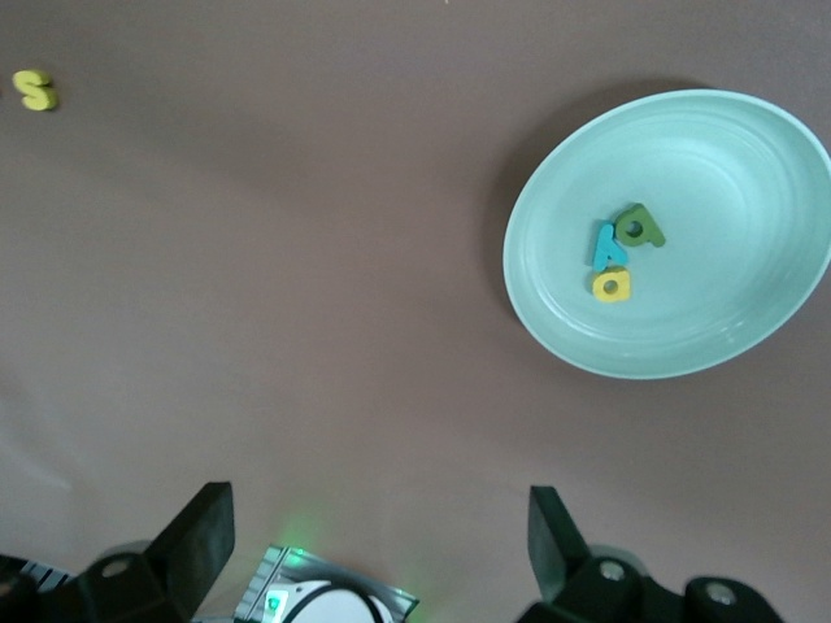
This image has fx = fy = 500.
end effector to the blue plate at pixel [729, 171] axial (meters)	0.157
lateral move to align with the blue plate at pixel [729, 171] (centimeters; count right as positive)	20.3
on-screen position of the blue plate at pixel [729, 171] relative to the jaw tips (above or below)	above
